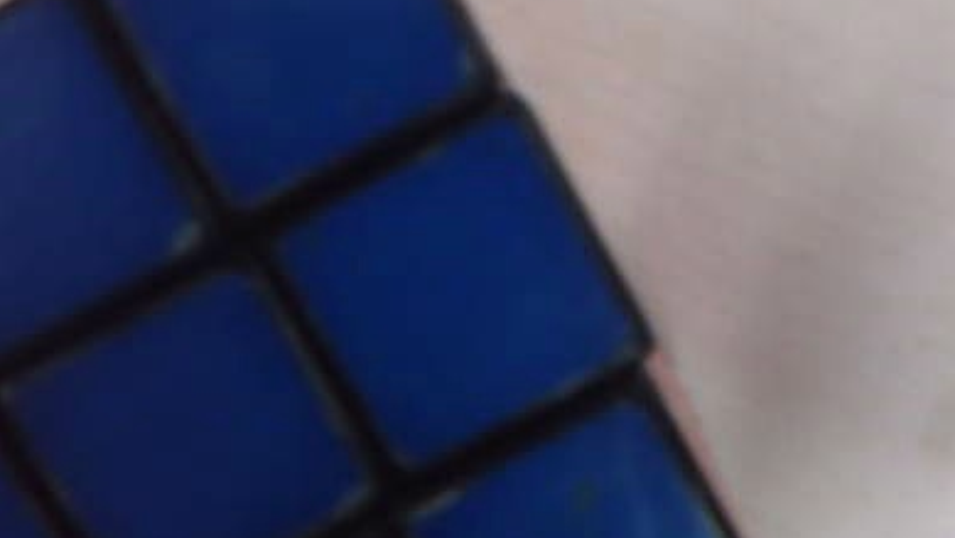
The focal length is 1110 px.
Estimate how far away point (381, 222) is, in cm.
6.6
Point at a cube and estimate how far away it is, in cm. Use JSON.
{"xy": [187, 436], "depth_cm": 6.8}
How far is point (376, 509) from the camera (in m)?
0.069
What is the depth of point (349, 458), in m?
0.068
